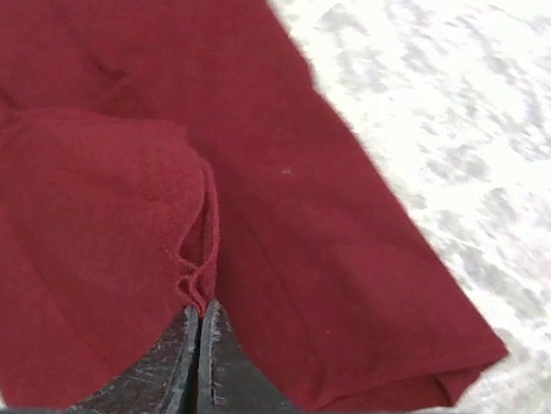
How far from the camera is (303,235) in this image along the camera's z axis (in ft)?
1.057

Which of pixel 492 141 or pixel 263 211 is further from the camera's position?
pixel 492 141

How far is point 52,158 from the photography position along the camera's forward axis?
291 mm

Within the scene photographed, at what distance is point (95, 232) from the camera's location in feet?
0.923

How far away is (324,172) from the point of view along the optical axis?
0.327m

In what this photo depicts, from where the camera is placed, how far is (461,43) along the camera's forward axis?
36.1 cm

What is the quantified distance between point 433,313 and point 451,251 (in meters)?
0.047

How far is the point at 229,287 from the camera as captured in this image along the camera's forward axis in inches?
12.28

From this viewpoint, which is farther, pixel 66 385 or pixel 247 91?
pixel 247 91

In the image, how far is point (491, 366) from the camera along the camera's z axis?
0.325 meters

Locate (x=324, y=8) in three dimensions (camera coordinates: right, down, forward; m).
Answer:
(0.029, -0.122, 0.349)

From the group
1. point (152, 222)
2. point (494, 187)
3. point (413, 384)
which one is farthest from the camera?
point (494, 187)

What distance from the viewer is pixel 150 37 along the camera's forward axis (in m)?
0.319

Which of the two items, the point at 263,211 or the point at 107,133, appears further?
the point at 263,211

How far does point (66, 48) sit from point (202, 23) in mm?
81

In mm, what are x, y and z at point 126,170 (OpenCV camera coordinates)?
(-78, -19, 279)

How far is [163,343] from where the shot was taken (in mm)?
109

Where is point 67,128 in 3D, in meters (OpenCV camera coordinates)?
(-0.116, -0.044, 0.296)

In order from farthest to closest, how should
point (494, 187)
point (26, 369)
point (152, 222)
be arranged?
point (494, 187) → point (26, 369) → point (152, 222)

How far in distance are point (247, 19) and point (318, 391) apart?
0.223 metres

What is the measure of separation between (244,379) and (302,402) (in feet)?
0.768

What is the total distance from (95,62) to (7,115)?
0.060 meters

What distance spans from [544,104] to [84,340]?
321 mm
